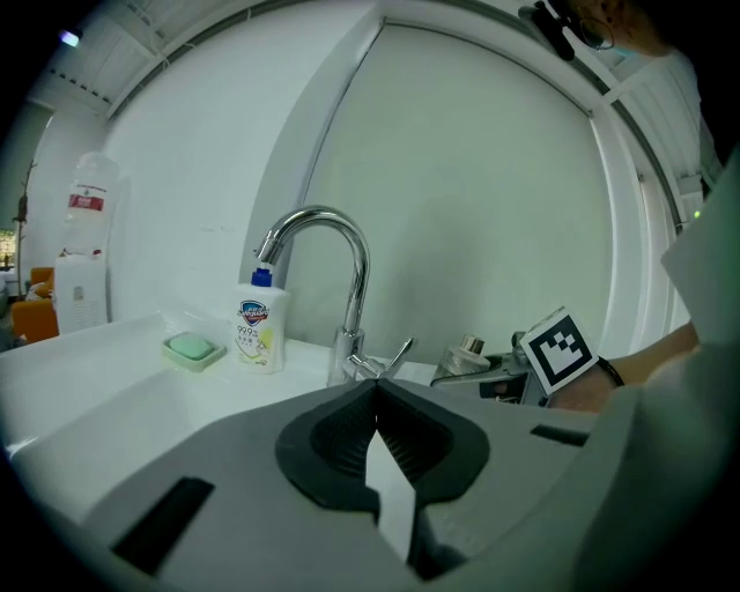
Question: Is the point at (337,297) less than 100 centimetres away from where the picture was taken? Write 1 for yes and 0 for no.
Answer: 1

Question: Say which is nearer to the lens: the point at (220,288) or the faucet at (360,274).
Answer: The faucet at (360,274).

Question: Depth to the soap bottle at (260,331), please. Don't use digits.
Answer: Twenty-four centimetres.

Question: What is the depth value of the point at (508,248)? Don't use digits.
Answer: Forty-five centimetres.

Question: the depth at the point at (387,137)? Don't use digits.
Answer: Forty-three centimetres.

Question: Which is farther away in this picture, the point at (260,300) or the point at (486,246)?
Answer: The point at (486,246).

